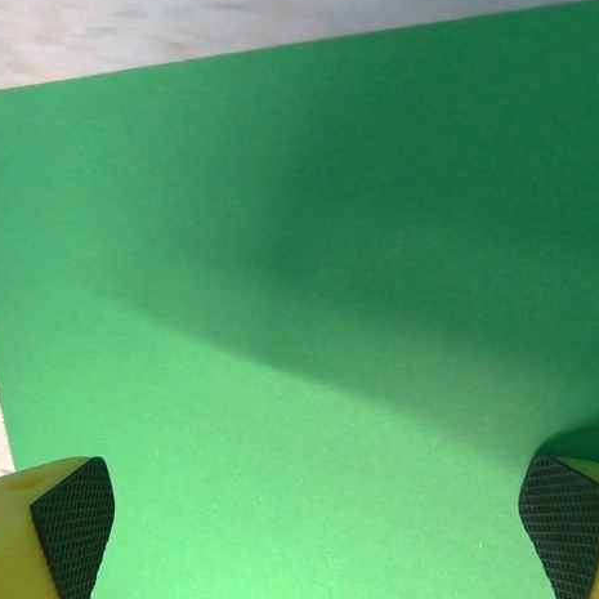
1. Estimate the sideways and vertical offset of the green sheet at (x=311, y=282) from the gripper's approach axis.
0.2 centimeters to the left and 2.9 centimeters up
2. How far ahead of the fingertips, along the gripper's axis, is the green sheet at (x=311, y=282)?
2.5 centimeters
